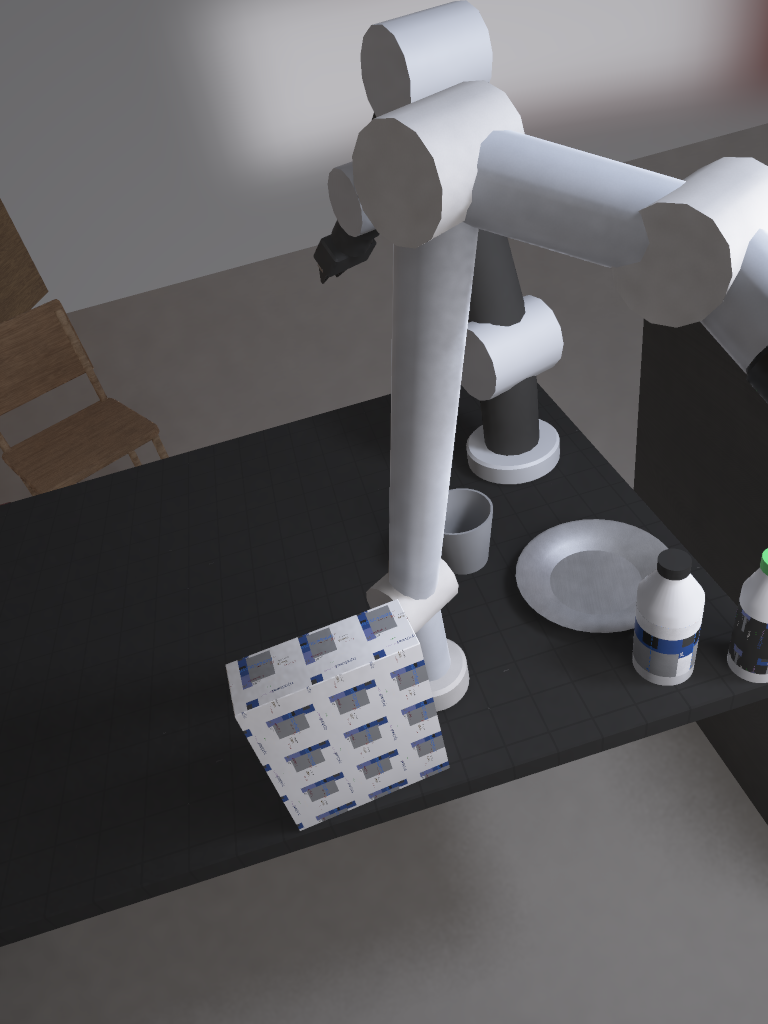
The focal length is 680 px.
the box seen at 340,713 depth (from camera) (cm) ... 58.8
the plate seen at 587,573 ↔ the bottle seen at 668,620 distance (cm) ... 20.1
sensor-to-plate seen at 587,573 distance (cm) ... 85.5
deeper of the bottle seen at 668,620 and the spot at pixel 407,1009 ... spot at pixel 407,1009
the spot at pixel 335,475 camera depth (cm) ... 112.5
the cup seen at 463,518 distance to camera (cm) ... 92.3
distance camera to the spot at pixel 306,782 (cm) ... 63.0
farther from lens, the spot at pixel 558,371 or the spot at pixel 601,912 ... spot at pixel 558,371
